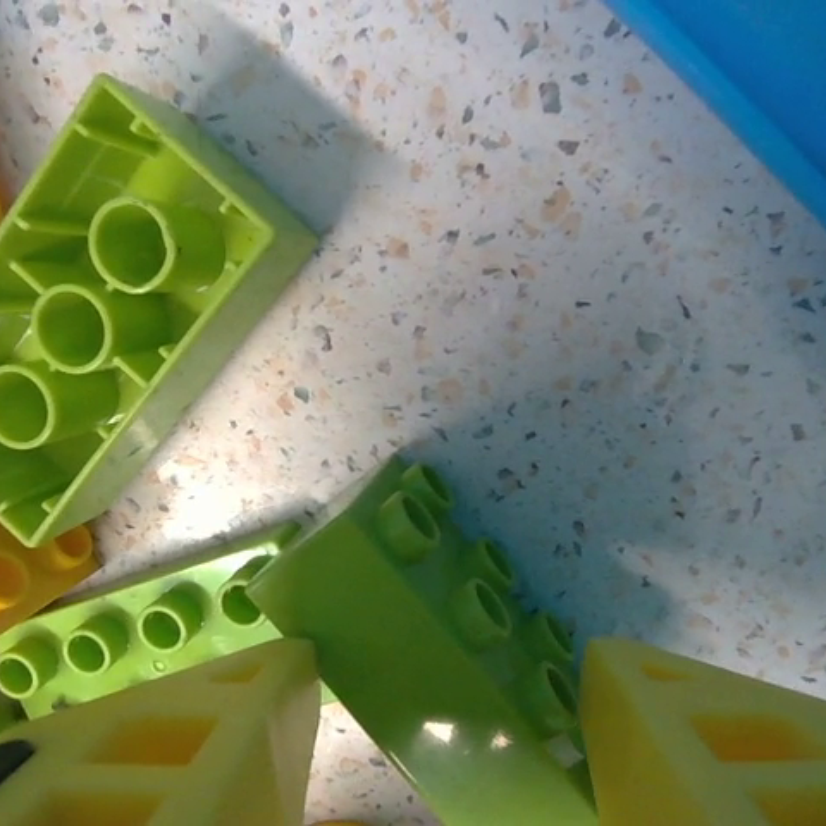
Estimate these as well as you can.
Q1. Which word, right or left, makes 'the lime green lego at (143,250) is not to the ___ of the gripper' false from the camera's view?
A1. left

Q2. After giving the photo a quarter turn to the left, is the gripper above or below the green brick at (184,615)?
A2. above

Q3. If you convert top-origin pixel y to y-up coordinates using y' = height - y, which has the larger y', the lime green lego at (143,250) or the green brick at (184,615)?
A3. the lime green lego

